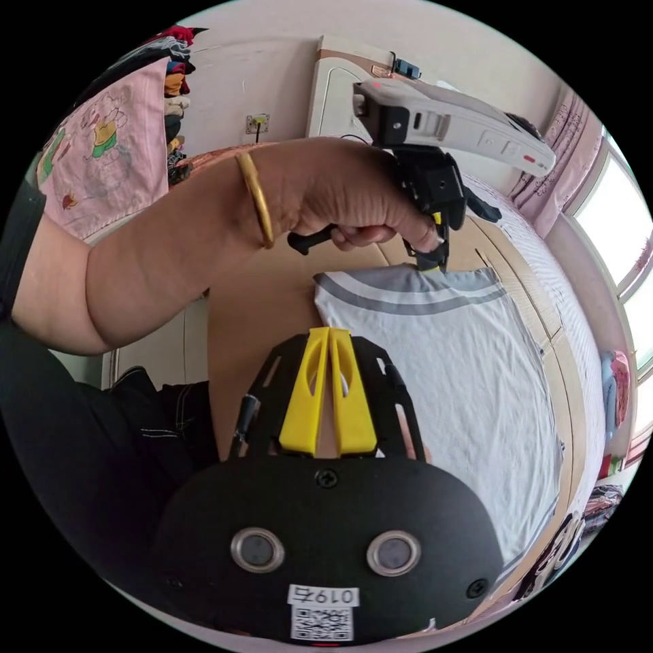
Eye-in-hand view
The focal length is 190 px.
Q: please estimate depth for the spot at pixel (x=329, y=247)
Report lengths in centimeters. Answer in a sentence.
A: The depth is 34.0 centimeters.
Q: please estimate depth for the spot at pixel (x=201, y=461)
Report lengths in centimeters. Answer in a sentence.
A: The depth is 21.2 centimeters.
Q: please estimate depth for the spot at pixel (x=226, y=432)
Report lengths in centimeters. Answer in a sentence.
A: The depth is 19.3 centimeters.
